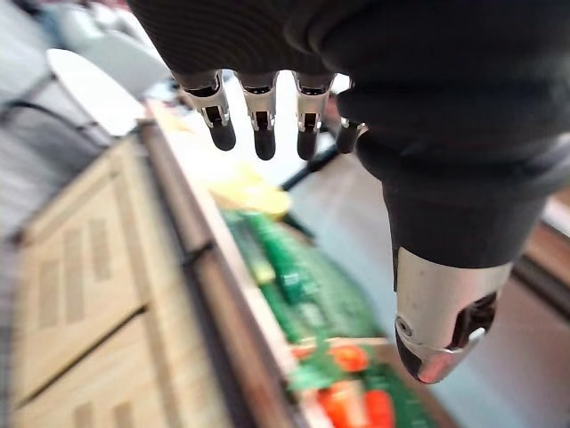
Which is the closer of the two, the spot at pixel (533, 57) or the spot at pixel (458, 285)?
the spot at pixel (533, 57)
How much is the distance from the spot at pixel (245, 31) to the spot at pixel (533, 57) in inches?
roughly 2.4 inches
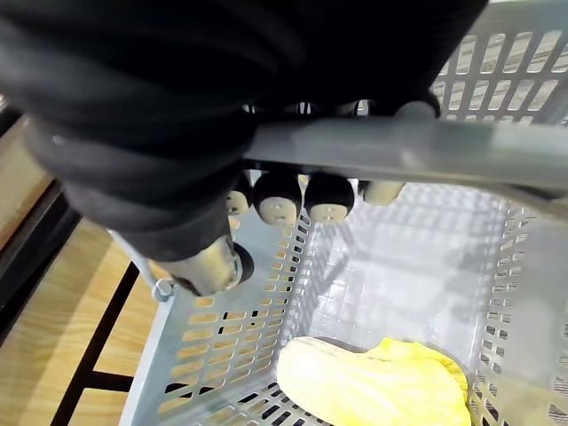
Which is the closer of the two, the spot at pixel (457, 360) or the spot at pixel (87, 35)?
the spot at pixel (87, 35)
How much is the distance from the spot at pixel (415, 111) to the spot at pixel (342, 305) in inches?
roughly 11.7 inches
